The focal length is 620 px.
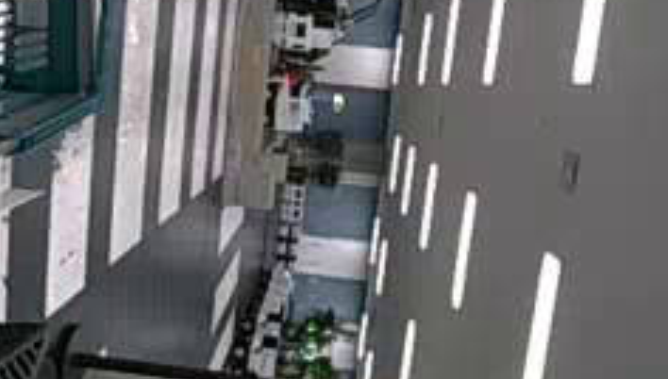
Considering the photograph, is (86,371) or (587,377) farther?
(587,377)

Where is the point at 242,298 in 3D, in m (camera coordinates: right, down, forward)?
(-1.501, 1.746, 9.877)

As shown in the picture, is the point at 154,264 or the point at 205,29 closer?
the point at 154,264

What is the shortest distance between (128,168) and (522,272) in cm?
310.5

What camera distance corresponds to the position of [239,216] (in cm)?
821.9

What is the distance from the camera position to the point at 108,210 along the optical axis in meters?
3.08

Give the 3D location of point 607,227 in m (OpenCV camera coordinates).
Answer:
(1.516, 0.209, 3.607)

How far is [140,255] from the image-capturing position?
3753mm

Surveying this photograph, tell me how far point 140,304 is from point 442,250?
4.60m

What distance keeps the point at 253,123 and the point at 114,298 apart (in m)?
4.18

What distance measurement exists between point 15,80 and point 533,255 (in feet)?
15.06

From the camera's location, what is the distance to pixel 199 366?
21.303 feet

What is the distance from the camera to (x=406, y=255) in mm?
10141

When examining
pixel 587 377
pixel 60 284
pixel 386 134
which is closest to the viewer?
pixel 60 284

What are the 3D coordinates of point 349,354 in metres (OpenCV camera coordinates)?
(0.286, 3.502, 13.305)

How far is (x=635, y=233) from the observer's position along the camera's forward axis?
328.6 centimetres

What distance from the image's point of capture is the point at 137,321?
12.767 feet

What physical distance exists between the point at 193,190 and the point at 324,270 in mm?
8680

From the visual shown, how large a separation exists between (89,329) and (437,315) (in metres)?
5.20

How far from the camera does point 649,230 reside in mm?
3174

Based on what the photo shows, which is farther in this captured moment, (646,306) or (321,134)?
(321,134)

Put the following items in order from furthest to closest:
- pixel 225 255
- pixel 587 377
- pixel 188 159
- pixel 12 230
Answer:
pixel 225 255, pixel 188 159, pixel 587 377, pixel 12 230

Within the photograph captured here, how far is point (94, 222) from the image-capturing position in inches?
113.80
